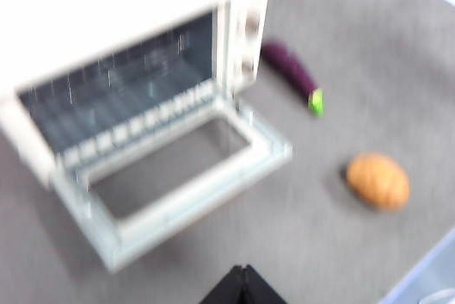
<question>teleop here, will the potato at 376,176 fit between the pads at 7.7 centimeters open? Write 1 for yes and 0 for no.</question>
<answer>0</answer>
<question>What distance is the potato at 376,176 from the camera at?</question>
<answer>around 55.5 centimeters</answer>
